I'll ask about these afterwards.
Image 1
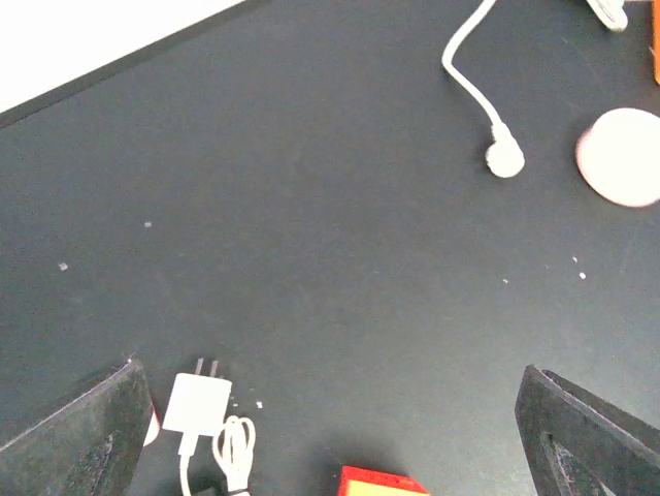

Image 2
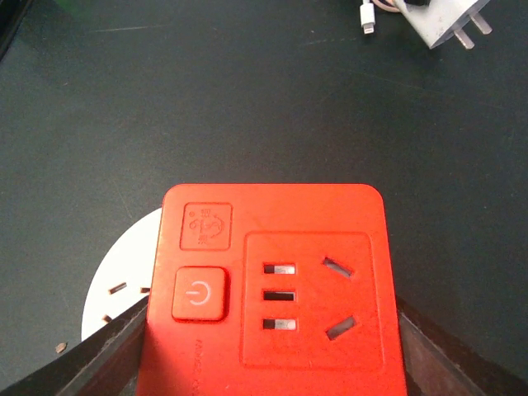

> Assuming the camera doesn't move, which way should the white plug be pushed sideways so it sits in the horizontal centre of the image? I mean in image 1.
left
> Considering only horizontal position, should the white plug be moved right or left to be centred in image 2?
left
